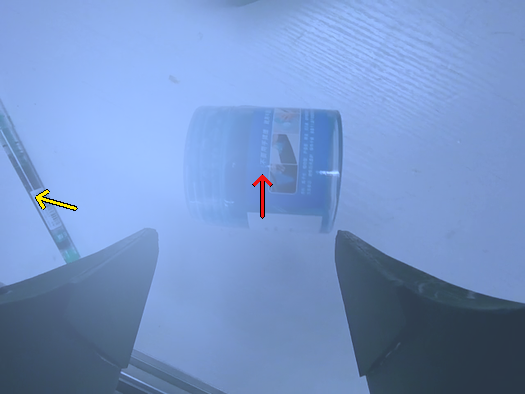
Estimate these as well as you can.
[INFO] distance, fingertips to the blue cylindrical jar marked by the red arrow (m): 0.030
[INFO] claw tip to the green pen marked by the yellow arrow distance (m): 0.166
